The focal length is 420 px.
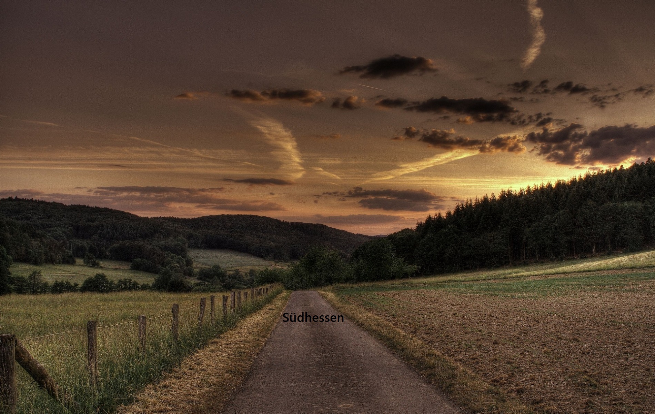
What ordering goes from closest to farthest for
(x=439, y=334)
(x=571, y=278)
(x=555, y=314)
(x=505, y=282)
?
(x=439, y=334), (x=555, y=314), (x=571, y=278), (x=505, y=282)

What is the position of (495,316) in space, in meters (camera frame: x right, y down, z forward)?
(8.12, 5.30, 20.45)

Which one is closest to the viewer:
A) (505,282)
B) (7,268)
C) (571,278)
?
(571,278)

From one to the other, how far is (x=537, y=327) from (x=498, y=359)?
629 cm

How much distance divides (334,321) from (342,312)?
4480 millimetres

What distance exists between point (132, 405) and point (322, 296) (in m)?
37.5

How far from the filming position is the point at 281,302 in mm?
36156

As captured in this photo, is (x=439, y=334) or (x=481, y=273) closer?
(x=439, y=334)

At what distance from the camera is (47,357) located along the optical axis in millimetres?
9008

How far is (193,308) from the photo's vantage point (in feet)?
63.9

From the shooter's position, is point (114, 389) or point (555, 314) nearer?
point (114, 389)

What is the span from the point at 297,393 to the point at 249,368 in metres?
2.69

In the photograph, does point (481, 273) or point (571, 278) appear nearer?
point (571, 278)

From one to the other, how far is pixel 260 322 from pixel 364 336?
19.5ft

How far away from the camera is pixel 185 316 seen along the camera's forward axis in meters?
16.3

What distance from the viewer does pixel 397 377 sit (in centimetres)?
960

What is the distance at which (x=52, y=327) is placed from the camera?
20375 millimetres

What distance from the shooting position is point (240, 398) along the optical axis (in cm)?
815

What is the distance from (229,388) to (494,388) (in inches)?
216

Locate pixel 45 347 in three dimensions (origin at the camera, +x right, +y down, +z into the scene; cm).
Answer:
(-676, 338, 1016)

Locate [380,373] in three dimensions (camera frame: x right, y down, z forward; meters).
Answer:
(1.24, 3.92, 9.95)

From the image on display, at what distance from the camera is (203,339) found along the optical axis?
44.6 feet

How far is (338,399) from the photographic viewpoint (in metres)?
7.98
